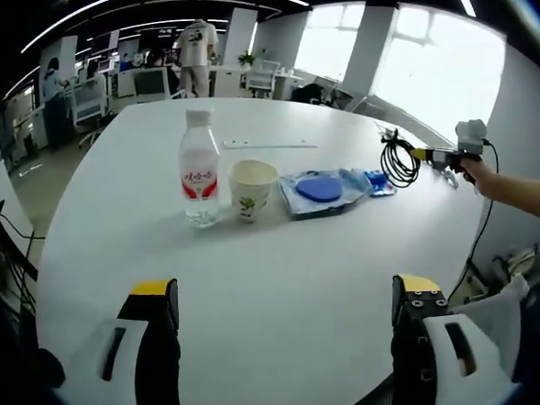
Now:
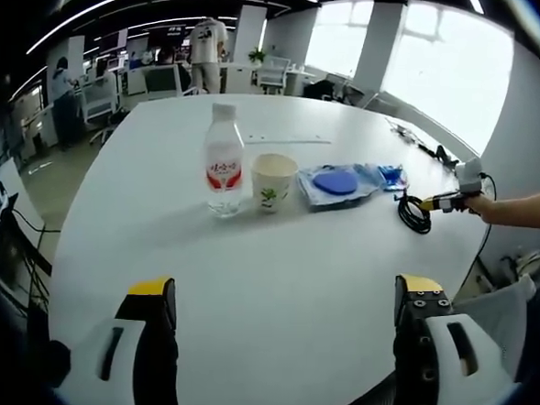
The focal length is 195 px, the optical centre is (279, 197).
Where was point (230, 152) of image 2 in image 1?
[205, 160]
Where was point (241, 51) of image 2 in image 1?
[231, 54]
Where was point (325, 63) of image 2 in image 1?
[313, 67]
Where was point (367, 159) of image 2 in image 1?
[353, 164]
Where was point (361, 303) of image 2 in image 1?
[345, 316]
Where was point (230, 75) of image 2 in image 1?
[219, 78]
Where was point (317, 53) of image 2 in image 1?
[307, 57]
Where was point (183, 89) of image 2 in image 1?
[172, 92]
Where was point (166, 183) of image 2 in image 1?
[146, 191]
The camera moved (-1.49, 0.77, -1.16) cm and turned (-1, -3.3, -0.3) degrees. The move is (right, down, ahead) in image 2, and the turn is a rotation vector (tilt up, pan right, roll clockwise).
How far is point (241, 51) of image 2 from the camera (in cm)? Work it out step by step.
Same point in image 1: (231, 54)
Lens distortion: too large to triangulate
Depth by eye ≈ 420.6 cm
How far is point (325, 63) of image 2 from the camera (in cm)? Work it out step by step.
Same point in image 1: (313, 67)
Lens distortion: too large to triangulate
Depth by eye ≈ 315.6 cm
